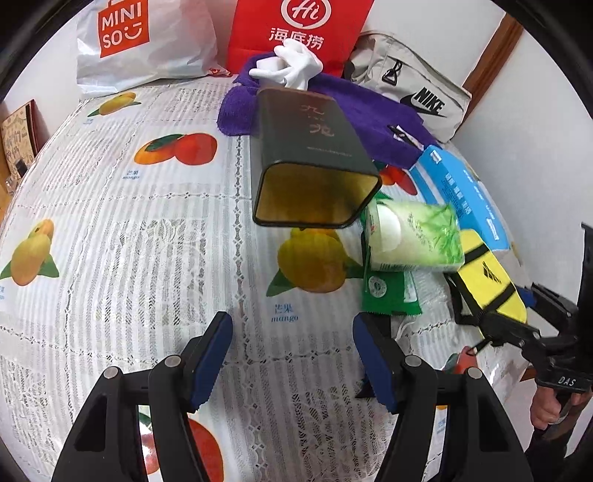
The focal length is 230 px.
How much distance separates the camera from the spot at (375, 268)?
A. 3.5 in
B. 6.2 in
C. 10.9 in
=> B.
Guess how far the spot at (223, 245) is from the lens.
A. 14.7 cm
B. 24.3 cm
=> A.
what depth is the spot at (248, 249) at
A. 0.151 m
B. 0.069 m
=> A.
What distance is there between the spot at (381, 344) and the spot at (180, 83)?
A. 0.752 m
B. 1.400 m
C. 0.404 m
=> C.
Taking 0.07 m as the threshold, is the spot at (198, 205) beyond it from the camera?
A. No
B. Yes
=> B.
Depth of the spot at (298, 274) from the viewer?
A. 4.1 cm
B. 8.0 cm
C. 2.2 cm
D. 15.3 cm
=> D.
